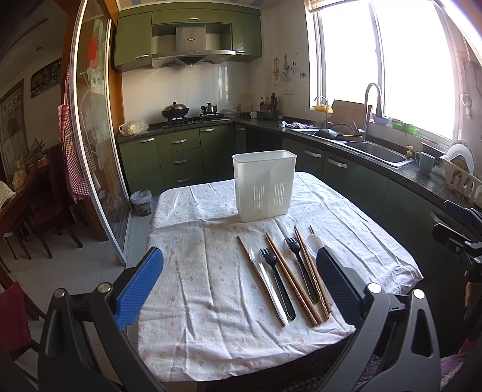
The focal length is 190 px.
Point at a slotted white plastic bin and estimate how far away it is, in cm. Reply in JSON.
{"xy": [263, 176], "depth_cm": 41.1}
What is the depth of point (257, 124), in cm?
159.3
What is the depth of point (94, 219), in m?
1.248
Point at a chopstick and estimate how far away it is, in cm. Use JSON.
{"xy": [303, 300], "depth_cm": 26.3}
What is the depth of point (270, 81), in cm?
196.7
